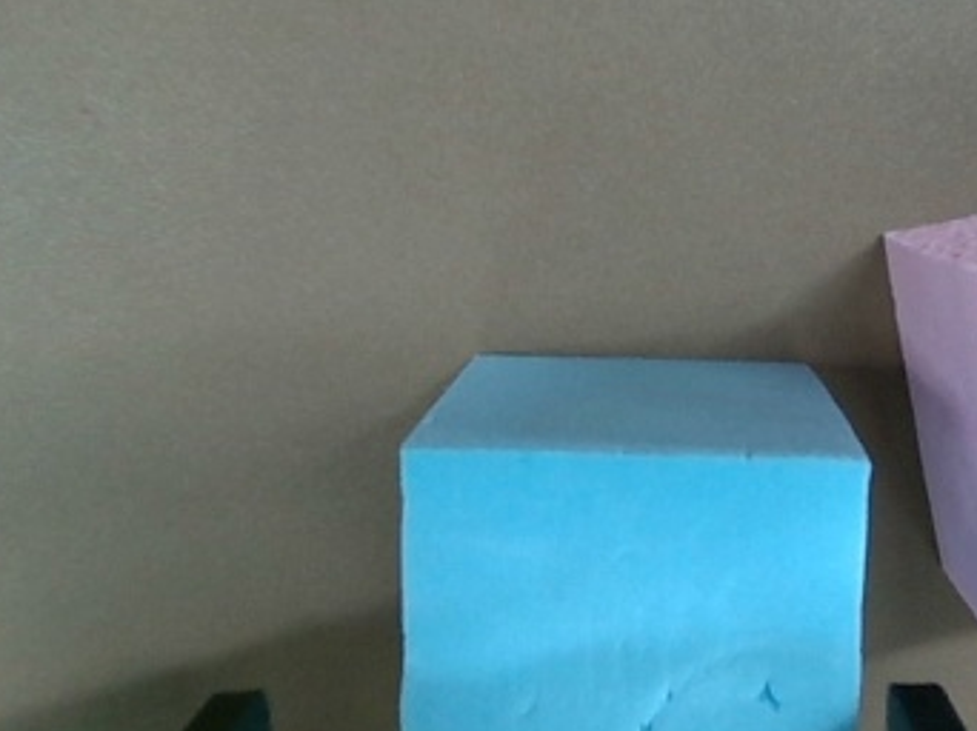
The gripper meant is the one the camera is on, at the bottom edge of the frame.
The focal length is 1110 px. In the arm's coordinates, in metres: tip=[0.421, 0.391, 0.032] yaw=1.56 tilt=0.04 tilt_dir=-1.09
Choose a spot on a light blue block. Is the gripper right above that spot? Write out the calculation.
Light blue block: pixel (627, 626)
Spot straight below the gripper: (579, 712)
Error right in the picture ~ 0.009 m
Error up in the picture ~ 0.023 m
Picture right, in the arm's axes = (cos(yaw), sin(yaw)) = (cos(1.56), sin(1.56)) = (0.011, 1.000)
Picture up, in the arm's axes = (-sin(yaw), cos(yaw)) = (-1.000, 0.011)
Move = error right * picture right + error up * picture up = 0.009 * (0.011, 1.000) + 0.023 * (-1.000, 0.011) = (-0.023, 0.009) m
Goal = tip + move = (0.421, 0.391) + (-0.023, 0.009) = (0.398, 0.400) m
Length of the move = sqrt((-0.023)**2 + 0.009**2) = 0.025 m
Lined up (within 0.02 m)? 0.025 >= 0.02, so no
